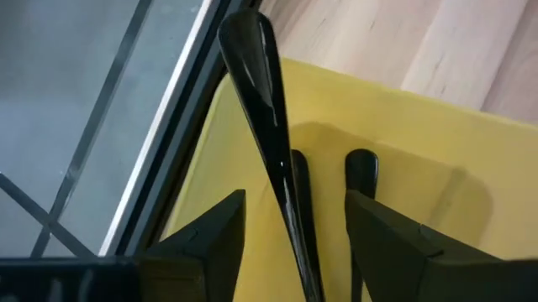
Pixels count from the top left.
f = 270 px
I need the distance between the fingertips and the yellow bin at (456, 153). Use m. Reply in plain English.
The straight-line distance between the gripper tips and the yellow bin is 0.084 meters.

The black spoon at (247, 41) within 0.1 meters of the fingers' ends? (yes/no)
yes

